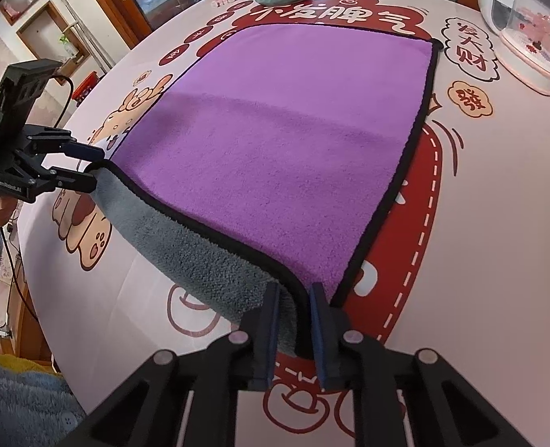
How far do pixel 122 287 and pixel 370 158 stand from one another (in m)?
0.22

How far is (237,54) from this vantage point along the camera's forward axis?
255 millimetres

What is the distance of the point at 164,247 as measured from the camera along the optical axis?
0.524 ft

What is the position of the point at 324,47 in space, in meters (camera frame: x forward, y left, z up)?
(0.220, -0.051, 0.196)

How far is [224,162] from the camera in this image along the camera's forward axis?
0.19m

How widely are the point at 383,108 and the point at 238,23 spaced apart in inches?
13.10

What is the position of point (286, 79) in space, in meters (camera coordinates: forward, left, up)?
(0.209, -0.008, 0.138)

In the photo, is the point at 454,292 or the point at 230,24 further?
the point at 230,24

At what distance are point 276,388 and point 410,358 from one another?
9.0cm

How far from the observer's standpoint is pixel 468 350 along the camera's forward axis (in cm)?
9.8

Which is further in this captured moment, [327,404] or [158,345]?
[158,345]

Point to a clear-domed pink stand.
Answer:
(538,32)

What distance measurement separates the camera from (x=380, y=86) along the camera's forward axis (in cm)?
17.9

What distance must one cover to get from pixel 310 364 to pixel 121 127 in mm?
353

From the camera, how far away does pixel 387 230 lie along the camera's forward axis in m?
0.14

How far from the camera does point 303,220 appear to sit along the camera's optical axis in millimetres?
152

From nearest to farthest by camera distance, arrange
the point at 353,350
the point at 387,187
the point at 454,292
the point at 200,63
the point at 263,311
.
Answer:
the point at 353,350 → the point at 263,311 → the point at 454,292 → the point at 387,187 → the point at 200,63

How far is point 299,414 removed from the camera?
0.11m
